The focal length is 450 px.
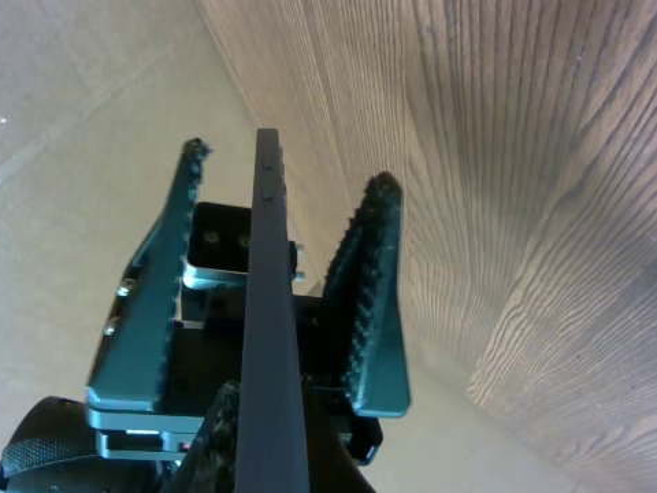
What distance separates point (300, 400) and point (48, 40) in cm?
42.5

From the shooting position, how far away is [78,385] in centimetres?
61.5

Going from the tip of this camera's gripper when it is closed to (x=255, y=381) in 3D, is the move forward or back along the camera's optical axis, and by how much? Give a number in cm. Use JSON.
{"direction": "back", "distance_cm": 2.1}

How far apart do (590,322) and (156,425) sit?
1.313 feet

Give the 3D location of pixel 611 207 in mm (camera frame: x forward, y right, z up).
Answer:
(302, 179, 25)

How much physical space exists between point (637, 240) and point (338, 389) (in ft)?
0.82

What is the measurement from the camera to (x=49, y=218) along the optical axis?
446 millimetres

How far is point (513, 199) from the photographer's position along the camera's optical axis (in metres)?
0.36

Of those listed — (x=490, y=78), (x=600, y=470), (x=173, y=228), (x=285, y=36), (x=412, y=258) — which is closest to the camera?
(x=173, y=228)

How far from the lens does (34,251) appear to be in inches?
17.82

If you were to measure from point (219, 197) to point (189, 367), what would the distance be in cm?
50.2

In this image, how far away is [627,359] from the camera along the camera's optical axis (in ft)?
1.39

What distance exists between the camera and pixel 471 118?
1.054ft

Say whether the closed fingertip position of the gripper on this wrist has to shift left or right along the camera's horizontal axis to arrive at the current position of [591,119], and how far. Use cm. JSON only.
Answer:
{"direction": "right", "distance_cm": 15.6}

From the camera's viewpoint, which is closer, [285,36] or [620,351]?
[285,36]

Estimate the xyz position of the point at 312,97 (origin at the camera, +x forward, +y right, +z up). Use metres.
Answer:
(0.435, -0.016, 0.145)

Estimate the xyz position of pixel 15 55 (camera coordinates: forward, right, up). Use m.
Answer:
(0.345, -0.263, 0.161)

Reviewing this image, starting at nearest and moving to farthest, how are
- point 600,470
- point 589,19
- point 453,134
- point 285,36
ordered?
point 589,19
point 453,134
point 285,36
point 600,470

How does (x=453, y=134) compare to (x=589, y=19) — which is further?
(x=453, y=134)

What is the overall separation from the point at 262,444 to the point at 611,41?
0.822 ft

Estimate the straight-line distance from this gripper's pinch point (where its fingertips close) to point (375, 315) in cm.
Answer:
5.7

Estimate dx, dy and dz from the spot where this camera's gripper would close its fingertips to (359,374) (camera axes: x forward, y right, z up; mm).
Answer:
(54, 20, -8)

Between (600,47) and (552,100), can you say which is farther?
(552,100)

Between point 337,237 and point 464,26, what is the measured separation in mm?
449

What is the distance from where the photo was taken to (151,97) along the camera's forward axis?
18.23 inches

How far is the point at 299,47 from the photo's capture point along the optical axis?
1.270ft

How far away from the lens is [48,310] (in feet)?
1.66
